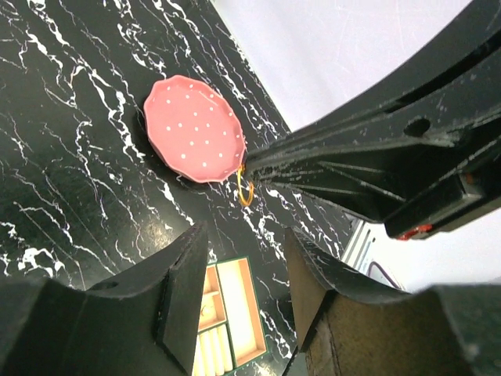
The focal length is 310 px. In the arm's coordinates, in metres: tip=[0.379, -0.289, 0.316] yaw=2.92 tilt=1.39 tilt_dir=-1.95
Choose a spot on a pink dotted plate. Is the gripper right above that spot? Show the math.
Pink dotted plate: pixel (193, 128)
Going straight down, the gripper lands at: (79, 292)
Offset right in the picture ~ 0.111 m
Offset up in the picture ~ 0.283 m
Picture right, in the arm's axes = (cos(yaw), sin(yaw)) = (cos(2.92), sin(2.92)) = (-0.976, 0.220)
Picture up, in the arm's axes = (-sin(yaw), cos(yaw)) = (-0.220, -0.976)
Move = offset right * picture right + offset up * picture up = 0.111 * (-0.976, 0.220) + 0.283 * (-0.220, -0.976) = (-0.171, -0.252) m
Target = tip + move = (0.379, -0.289) + (-0.171, -0.252) = (0.208, -0.541) m
Length of the move = sqrt((-0.171)**2 + (-0.252)**2) = 0.305 m
Lined up (within 0.02 m)? 0.305 >= 0.02, so no
